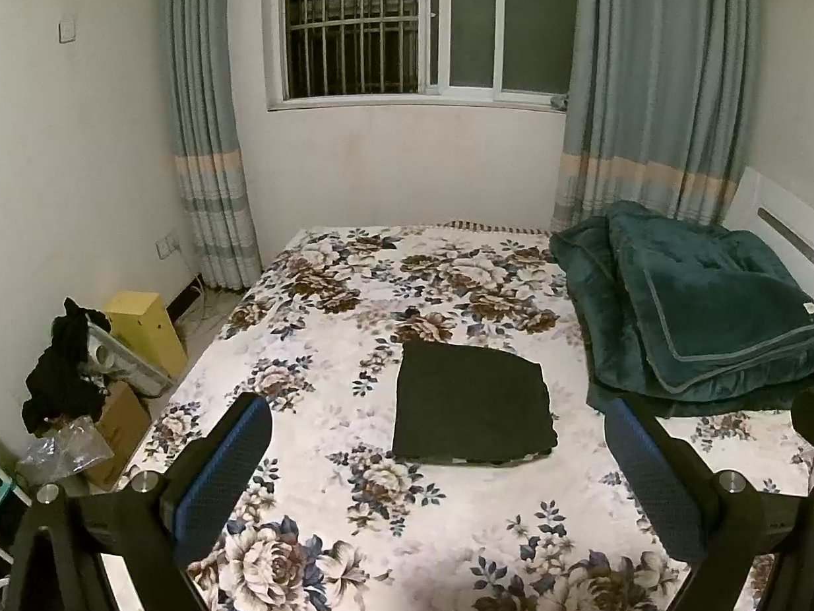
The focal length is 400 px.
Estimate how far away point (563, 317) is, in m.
1.143
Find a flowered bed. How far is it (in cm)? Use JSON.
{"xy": [368, 522], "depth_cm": 63.6}
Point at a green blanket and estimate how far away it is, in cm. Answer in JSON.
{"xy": [711, 317], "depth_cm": 76.1}
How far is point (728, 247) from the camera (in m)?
1.197
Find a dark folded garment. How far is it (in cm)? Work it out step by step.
Position in the image: (471, 404)
Endpoints: (395, 399), (549, 409)
Size in the image = sqrt((549 - 395)**2 + (409 - 399)**2) = 154 px
Real size ~ 31.3 cm
Depth = focal length * real size / size in the image = 400 * 31.3 / 154 = 81.3 cm
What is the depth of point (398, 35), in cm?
163.8
